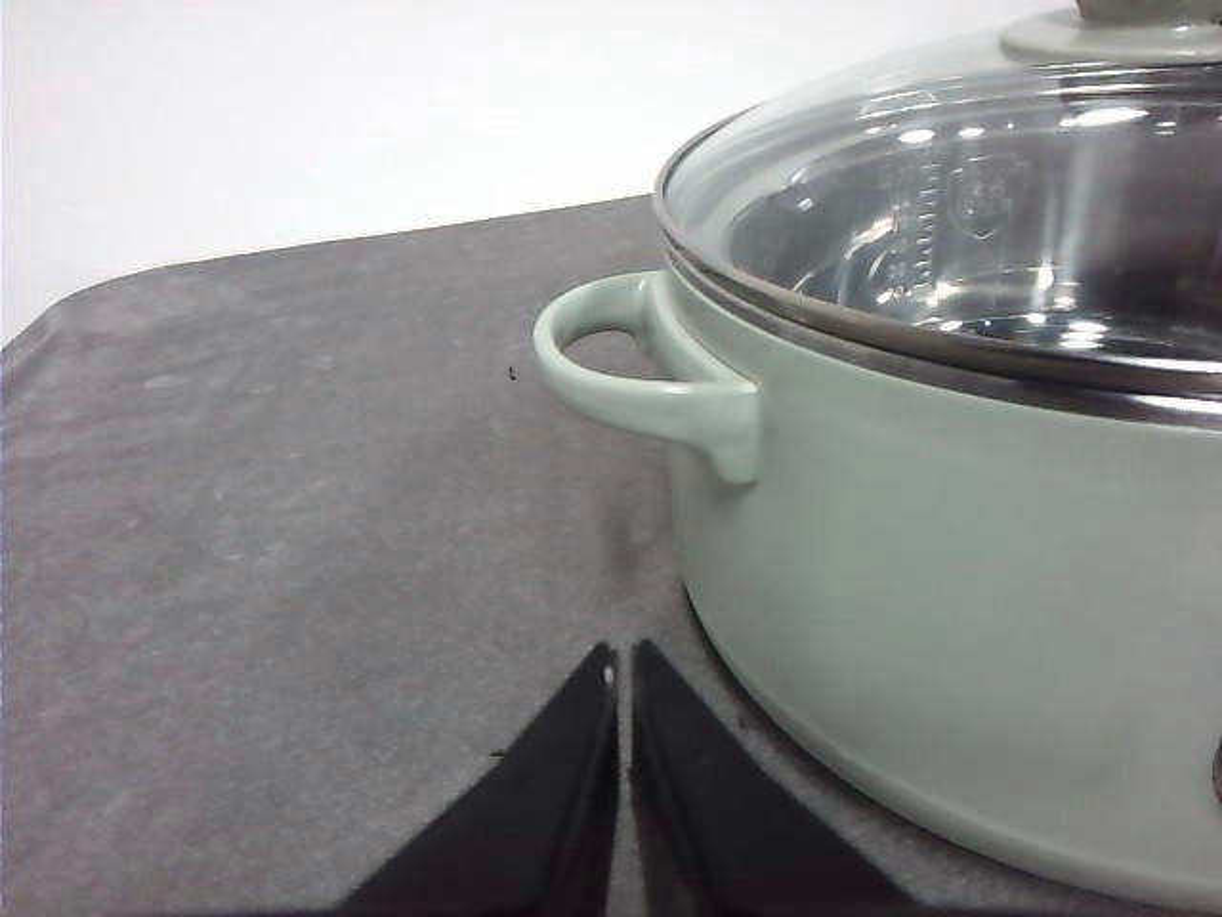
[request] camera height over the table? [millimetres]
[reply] 212
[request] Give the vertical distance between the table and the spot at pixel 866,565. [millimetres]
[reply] 95
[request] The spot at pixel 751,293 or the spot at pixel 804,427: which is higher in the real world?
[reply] spot at pixel 751,293
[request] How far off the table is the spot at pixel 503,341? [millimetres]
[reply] 0
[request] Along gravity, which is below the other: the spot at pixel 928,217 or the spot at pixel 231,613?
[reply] spot at pixel 231,613
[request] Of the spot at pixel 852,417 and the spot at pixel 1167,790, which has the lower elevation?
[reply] spot at pixel 1167,790
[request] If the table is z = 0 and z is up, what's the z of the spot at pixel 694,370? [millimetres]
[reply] 124
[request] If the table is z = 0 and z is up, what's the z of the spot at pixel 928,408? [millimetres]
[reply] 134
